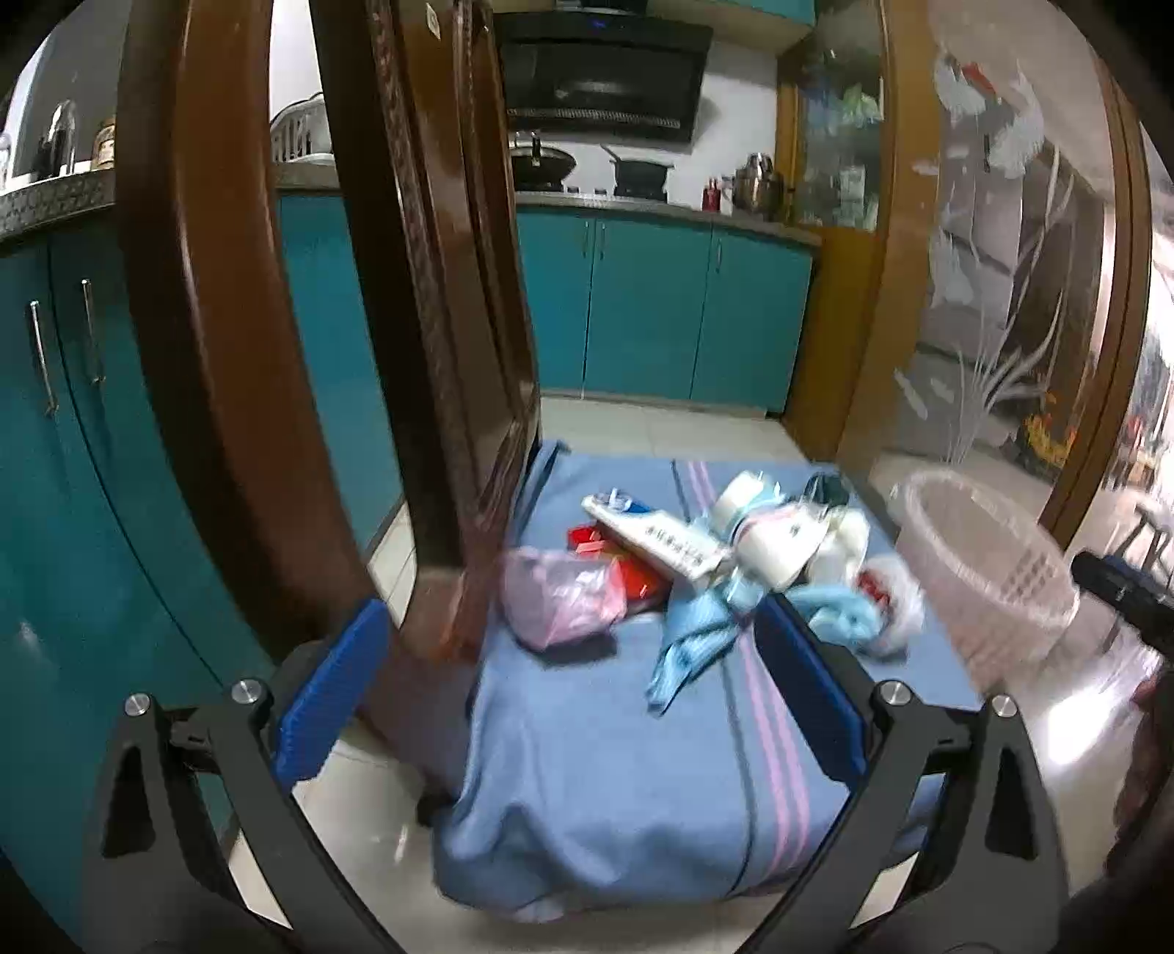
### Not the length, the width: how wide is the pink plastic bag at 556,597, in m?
0.082 meters

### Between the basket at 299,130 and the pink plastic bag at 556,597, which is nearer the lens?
The pink plastic bag

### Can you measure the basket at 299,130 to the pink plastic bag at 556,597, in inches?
36.4 inches

